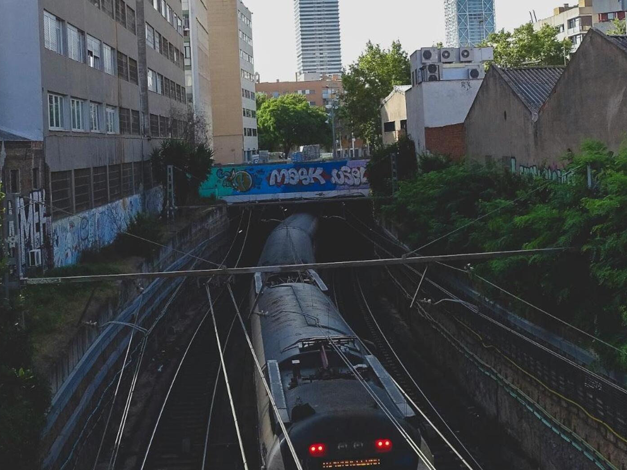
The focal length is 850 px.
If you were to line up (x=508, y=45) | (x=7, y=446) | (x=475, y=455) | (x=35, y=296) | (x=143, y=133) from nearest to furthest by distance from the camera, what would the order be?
(x=7, y=446) → (x=475, y=455) → (x=35, y=296) → (x=143, y=133) → (x=508, y=45)

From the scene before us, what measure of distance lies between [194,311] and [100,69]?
9569mm

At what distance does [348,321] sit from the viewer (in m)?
28.2

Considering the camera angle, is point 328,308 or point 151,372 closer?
point 328,308

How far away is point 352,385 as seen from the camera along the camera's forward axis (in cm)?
1233

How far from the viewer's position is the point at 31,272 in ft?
72.2

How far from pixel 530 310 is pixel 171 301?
46.4 feet

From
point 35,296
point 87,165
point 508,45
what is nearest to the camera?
point 35,296

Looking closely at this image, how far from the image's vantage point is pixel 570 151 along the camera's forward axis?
16320 millimetres

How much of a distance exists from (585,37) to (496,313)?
20.6ft

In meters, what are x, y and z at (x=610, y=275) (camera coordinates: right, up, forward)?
(4.31, -0.59, 12.36)

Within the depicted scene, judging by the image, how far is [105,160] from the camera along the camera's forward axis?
102ft

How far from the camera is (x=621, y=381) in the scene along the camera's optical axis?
40.7ft

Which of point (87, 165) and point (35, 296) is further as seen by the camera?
point (87, 165)

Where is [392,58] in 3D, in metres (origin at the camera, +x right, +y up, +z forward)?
(6.29, 13.95, 67.43)

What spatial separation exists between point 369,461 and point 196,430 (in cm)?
800

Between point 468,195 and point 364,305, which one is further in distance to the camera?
point 364,305

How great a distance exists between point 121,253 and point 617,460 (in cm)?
2070

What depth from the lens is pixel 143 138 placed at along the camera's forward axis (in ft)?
129

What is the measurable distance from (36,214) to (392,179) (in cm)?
1634

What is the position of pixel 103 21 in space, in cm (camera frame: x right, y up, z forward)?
(-784, 800, 3187)

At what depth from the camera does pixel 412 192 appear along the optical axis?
2784cm

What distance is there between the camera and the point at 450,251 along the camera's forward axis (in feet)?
72.8
